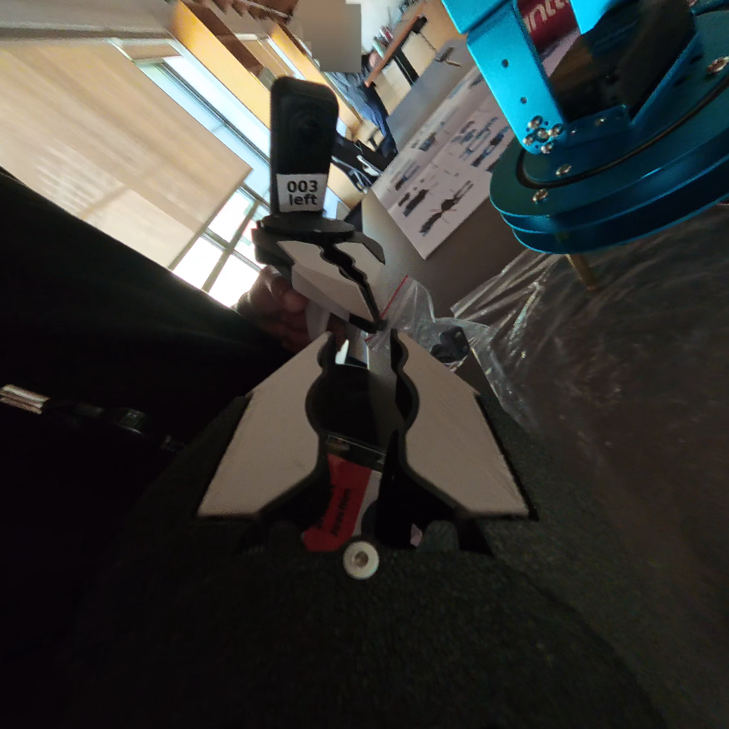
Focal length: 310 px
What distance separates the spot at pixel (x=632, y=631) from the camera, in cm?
Roughly 4.7 centimeters.
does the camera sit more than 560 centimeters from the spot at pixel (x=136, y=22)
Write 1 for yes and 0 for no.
0
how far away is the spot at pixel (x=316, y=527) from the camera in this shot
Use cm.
Roughly 15.0 centimeters.
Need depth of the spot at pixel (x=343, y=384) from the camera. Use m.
Roughly 0.296 meters.
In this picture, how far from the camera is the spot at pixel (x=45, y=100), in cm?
Roughly 185.0 centimeters.
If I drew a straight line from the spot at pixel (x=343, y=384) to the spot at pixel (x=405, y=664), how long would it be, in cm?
Roughly 25.8 centimeters.
